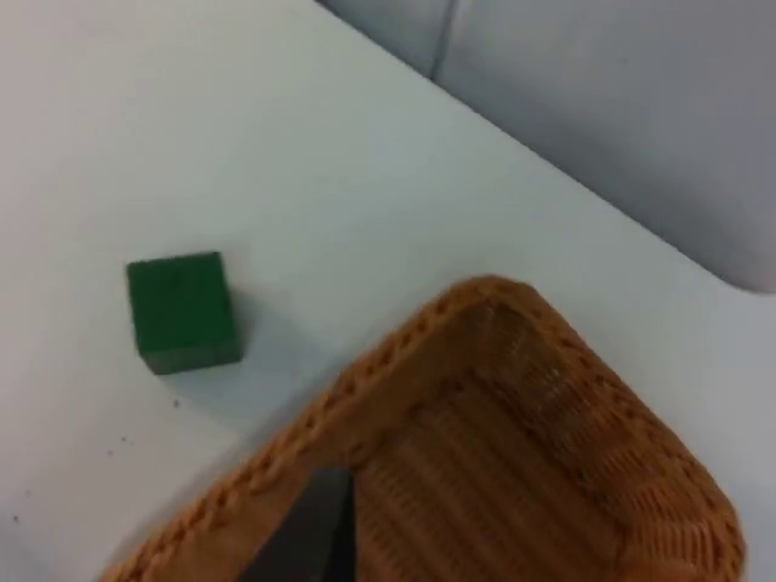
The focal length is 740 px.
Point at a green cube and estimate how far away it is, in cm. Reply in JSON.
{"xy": [183, 311], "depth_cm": 37.5}
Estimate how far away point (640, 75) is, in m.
0.429
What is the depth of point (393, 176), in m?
0.471
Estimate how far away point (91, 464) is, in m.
0.394
